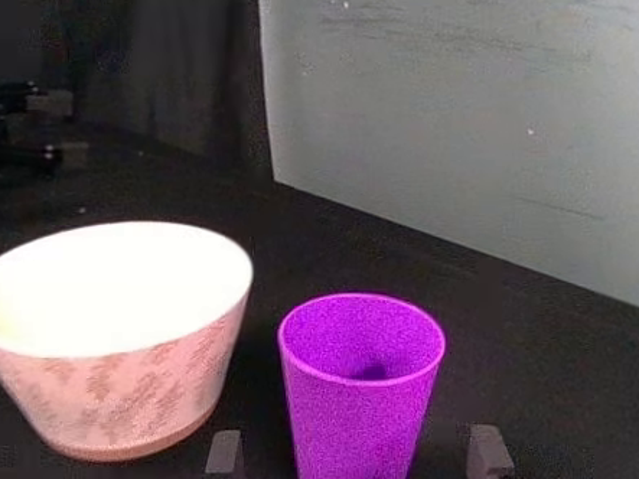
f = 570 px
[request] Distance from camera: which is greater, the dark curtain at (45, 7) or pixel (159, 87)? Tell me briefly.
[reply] Pixel (159, 87).
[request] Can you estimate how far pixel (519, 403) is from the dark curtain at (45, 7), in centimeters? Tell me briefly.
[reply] ~82.1 centimeters
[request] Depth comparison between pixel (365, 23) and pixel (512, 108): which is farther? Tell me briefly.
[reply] That would be pixel (365, 23).
